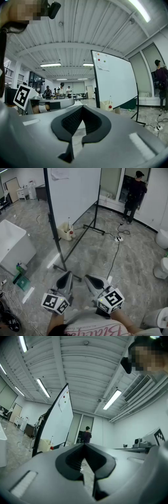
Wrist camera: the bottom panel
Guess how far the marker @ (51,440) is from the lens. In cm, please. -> 43.5 cm
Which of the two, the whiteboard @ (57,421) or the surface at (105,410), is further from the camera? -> the surface at (105,410)
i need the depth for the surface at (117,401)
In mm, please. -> 1922 mm
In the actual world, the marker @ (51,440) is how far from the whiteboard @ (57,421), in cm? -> 25.5 cm
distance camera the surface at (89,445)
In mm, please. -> 92 mm
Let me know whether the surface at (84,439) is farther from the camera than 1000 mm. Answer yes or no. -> yes
